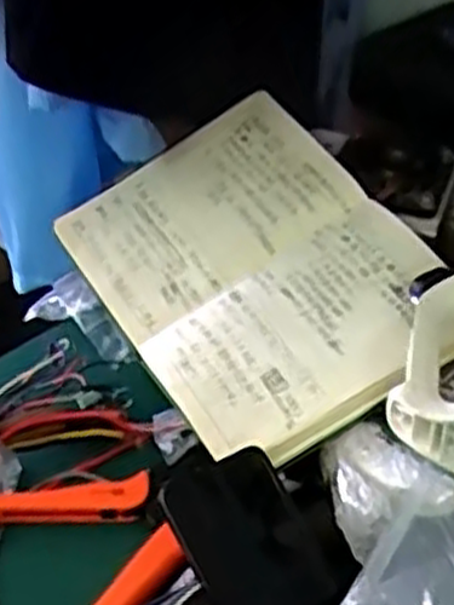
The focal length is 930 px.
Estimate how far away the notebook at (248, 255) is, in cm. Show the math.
Opposite edges: (176, 145), (363, 414)
Physical span ≈ 24.3 cm
Apparent span = √((363 - 176)² + (414 - 145)²) = 328 px
Distance from the camera = focal length × physical span / apparent span = 930 × 24.3 / 328 = 68.9 cm
